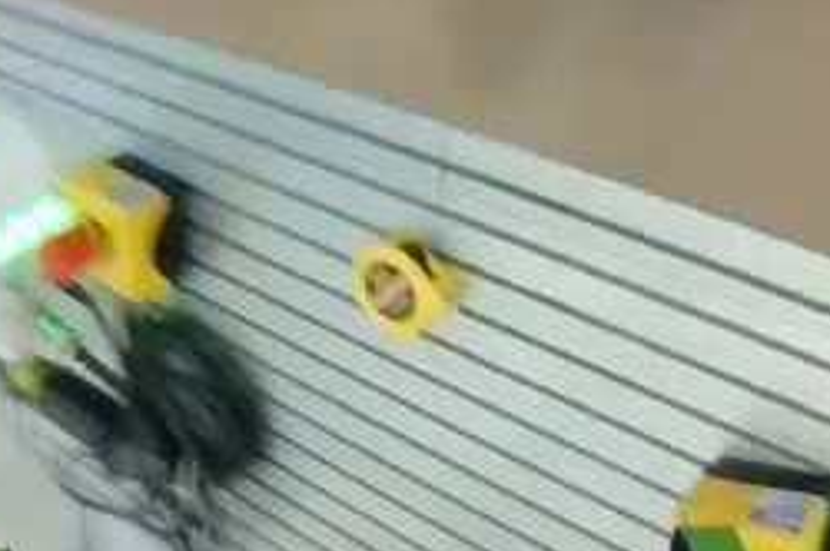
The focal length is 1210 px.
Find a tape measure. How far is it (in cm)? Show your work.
Pixel: (403, 280)
Edges: (366, 248), (436, 318)
Span in pixels = sqrt((436 - 366)**2 + (318 - 248)**2) = 99 px
True span ~ 5.9 cm
Distance from the camera = focal length * true span / span in pixels = 1210 * 5.9 / 99 = 72.1 cm
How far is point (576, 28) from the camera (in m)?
0.415
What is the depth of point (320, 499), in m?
0.887
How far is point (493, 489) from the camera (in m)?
0.752
